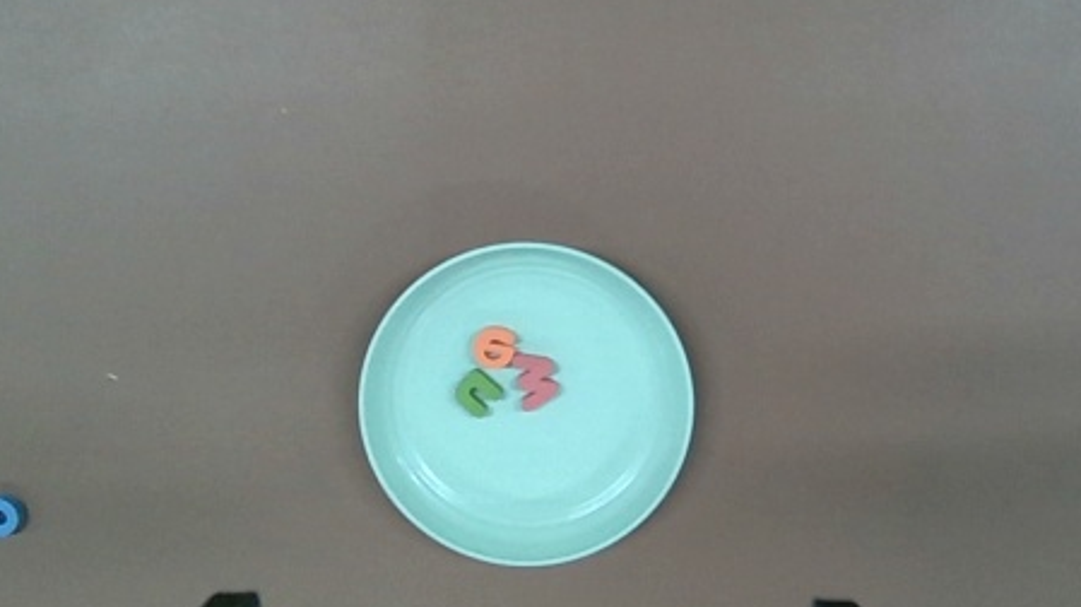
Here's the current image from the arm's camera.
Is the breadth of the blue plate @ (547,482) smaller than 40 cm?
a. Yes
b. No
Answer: a
